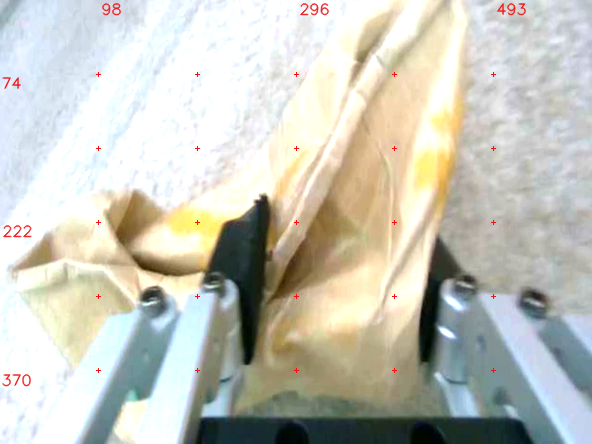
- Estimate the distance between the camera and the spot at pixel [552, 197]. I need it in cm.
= 11
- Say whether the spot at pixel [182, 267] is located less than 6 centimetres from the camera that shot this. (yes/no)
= no
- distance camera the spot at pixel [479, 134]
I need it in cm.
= 13
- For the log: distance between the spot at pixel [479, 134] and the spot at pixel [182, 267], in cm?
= 14
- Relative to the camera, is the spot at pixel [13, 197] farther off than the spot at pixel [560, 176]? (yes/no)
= yes
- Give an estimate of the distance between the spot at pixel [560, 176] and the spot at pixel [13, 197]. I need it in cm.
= 38
